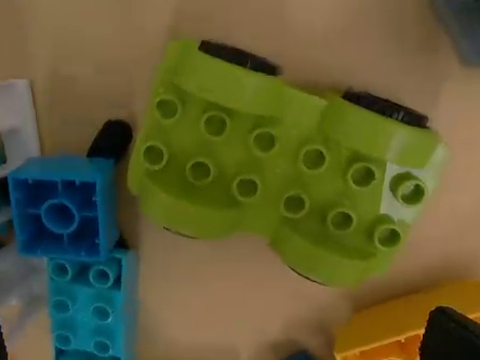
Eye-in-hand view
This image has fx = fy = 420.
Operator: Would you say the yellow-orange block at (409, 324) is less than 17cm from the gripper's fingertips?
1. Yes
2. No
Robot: 1
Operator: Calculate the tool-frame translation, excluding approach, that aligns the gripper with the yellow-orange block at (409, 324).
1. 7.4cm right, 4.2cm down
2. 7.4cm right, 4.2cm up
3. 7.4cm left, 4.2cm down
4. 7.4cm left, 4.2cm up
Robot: 1
